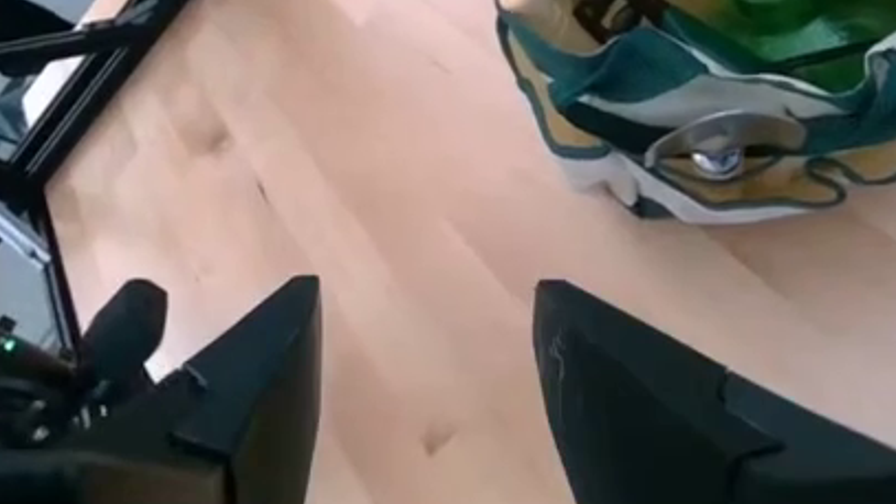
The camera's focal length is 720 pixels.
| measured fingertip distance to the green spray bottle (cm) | 25 |
